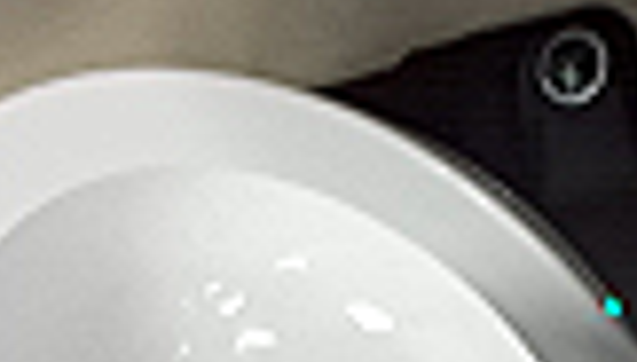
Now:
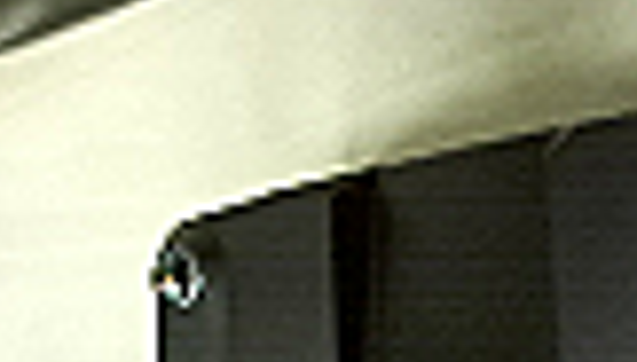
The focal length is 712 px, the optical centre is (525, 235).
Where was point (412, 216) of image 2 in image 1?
hidden
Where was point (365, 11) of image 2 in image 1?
out of view
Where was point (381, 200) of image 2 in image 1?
hidden
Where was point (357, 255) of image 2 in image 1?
hidden
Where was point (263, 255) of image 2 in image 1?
hidden
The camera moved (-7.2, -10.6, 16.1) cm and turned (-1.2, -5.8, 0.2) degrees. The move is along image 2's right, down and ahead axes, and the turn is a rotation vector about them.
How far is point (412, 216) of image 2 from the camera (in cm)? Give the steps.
Match in image 1: hidden, so can't triangulate
Estimated depth ≈ 57.3 cm
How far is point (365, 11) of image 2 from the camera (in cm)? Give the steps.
Match in image 1: out of view, so can't triangulate
Estimated depth ≈ 86.4 cm
